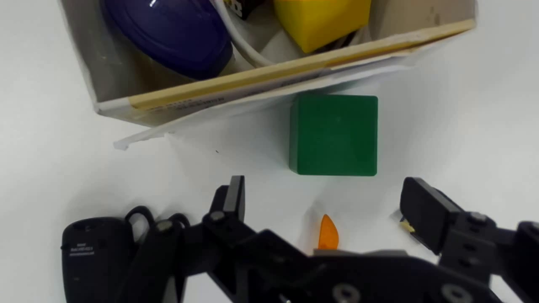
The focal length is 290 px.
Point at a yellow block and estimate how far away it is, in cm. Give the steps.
Location: (324, 21)
Edge pixels: (282, 26), (362, 26)
Apparent span = 362 - 282 = 80 px
Real span: about 5.5 cm
Depth = focal length * real span / apparent span = 290 * 5.5 / 80 = 19.9 cm
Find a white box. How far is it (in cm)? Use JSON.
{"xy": [269, 79], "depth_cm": 13.2}
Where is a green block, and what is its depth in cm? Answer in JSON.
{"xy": [337, 134], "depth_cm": 17.4}
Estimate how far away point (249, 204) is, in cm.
22.2
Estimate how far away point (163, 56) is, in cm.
15.3
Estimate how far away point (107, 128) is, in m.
0.22
